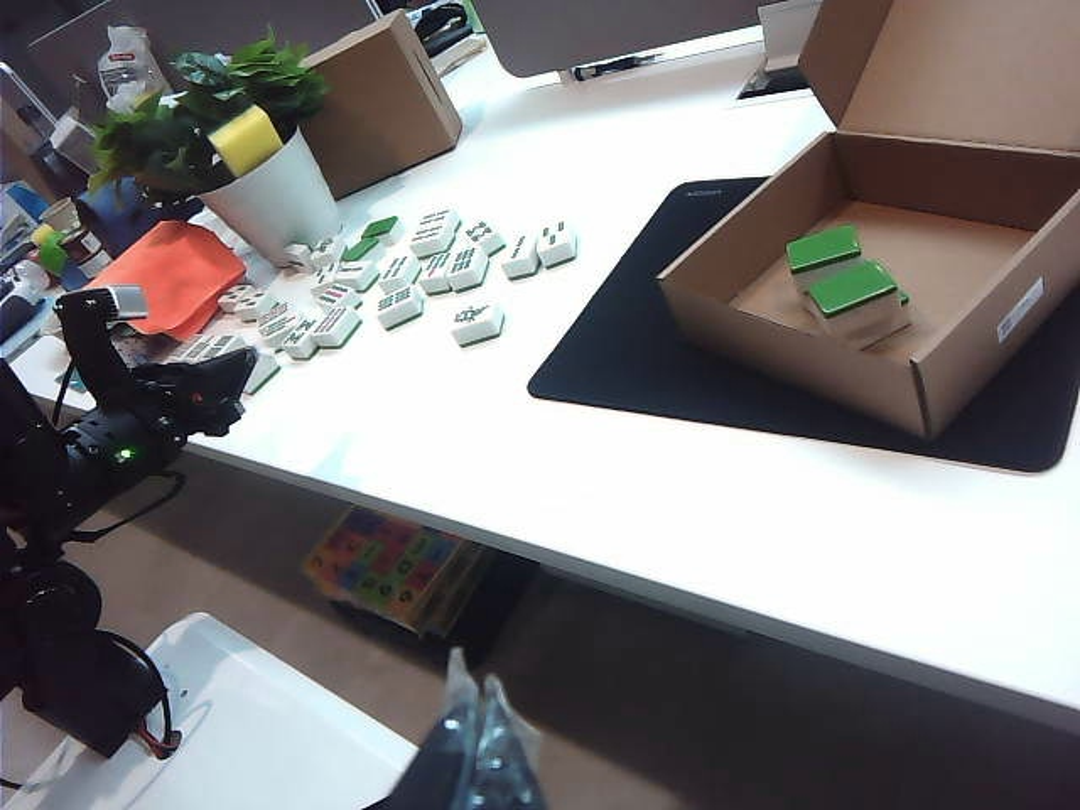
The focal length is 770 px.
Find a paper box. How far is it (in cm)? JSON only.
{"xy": [878, 272], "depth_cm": 47.0}
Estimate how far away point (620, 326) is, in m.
0.62
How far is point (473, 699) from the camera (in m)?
0.09
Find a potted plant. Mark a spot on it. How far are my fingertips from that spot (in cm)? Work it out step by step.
Where the fingertips would meet: at (478, 701), depth ≈ 9.6 cm
Potted plant: at (280, 198), depth ≈ 98.2 cm
Forward = object depth - fingertip depth = 98.2 - 9.6 = 88.6 cm
Right of the fingertips ≈ -33.4 cm
Down from the fingertips ≈ -29.8 cm
Straight-line distance = √(forward² + right² + down²) = √(88.6² + (-33.4)² + (-29.8)²) = 99.3 cm
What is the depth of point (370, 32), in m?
1.02
